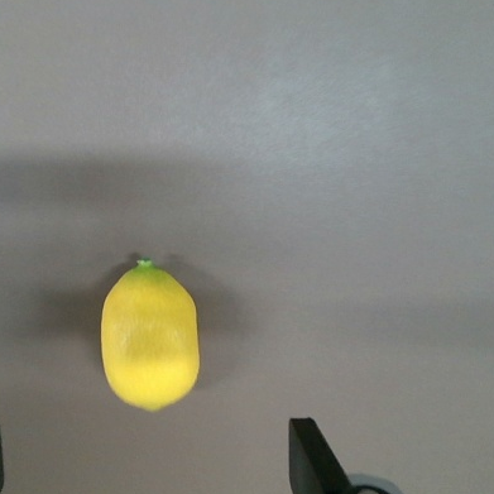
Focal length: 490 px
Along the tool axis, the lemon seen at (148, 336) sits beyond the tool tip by 113 mm.
